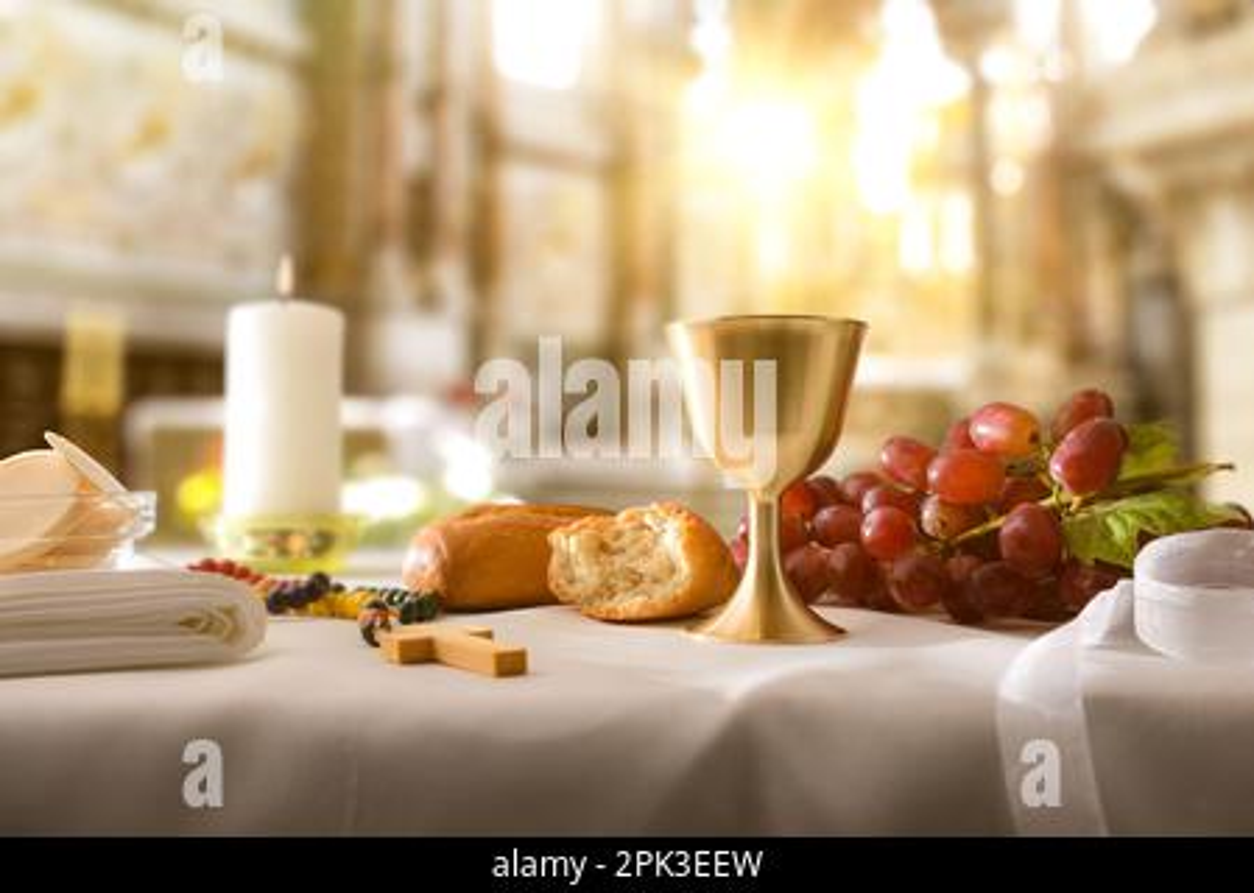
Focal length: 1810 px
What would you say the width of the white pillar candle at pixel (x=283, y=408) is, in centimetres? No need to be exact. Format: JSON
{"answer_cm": 7}
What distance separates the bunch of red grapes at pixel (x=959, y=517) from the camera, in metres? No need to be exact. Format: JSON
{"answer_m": 0.88}
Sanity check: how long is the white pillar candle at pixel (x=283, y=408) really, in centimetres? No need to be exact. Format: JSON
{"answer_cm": 13}
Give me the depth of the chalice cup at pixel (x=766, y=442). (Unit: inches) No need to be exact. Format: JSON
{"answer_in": 32}
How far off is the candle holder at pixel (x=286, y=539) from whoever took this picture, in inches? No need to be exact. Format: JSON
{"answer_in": 42}
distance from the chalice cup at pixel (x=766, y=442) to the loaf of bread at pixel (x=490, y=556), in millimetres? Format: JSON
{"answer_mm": 172}
